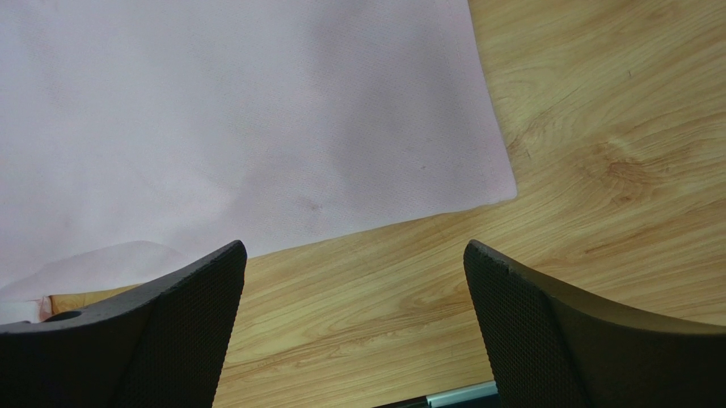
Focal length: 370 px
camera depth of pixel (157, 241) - 26.2 centimeters
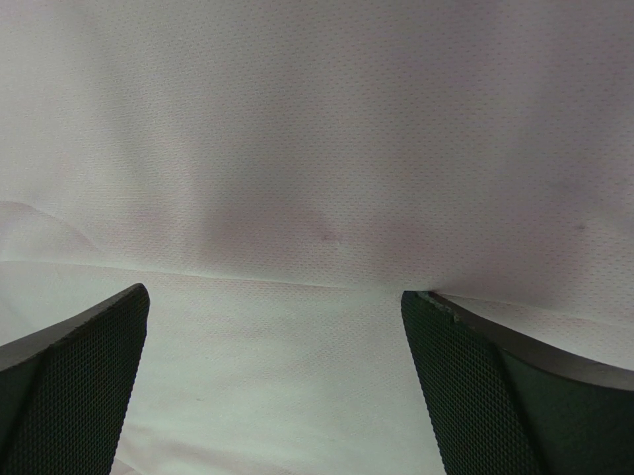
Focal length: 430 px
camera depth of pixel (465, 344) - 10.3 centimeters
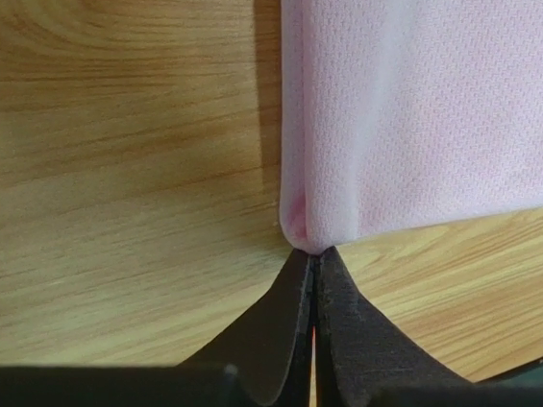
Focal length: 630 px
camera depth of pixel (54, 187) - 12.1 centimeters
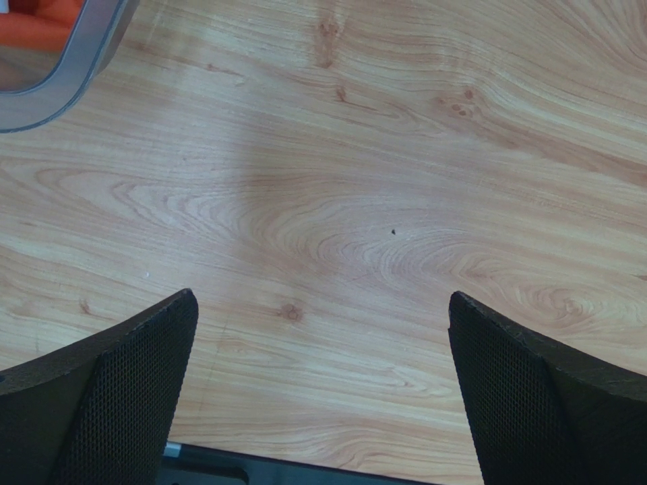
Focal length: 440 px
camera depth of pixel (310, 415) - 31.3 centimeters
